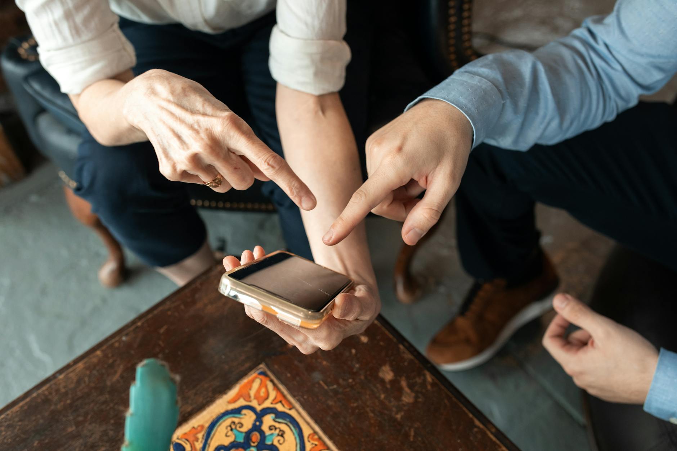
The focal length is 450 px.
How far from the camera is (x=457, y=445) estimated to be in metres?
0.58

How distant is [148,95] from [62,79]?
0.78 ft

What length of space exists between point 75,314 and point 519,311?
3.81ft

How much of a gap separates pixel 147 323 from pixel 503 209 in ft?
2.21

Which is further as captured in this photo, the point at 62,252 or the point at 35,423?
the point at 62,252

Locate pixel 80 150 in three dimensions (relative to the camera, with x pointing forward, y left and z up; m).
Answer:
(0.81, 0.46, 0.13)

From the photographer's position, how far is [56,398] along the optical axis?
1.96 feet

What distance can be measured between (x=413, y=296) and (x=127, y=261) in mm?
828

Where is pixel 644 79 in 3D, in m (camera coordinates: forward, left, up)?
(0.71, -0.48, 0.23)

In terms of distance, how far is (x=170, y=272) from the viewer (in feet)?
3.28

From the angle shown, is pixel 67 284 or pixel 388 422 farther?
pixel 67 284

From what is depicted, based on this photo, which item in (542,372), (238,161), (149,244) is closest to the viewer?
(238,161)

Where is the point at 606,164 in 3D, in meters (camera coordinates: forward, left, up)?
(0.77, -0.46, 0.10)

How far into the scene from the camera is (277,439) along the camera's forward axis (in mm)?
578

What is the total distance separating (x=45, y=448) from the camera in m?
0.56

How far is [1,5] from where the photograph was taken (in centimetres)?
154

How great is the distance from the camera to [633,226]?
79cm

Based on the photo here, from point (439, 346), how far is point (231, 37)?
2.72 ft

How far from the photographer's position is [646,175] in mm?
759

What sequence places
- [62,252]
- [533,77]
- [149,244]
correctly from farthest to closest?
[62,252] > [149,244] > [533,77]

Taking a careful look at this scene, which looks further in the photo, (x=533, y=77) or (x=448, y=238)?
(x=448, y=238)

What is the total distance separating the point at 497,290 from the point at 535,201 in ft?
0.84

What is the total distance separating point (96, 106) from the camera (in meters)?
0.65
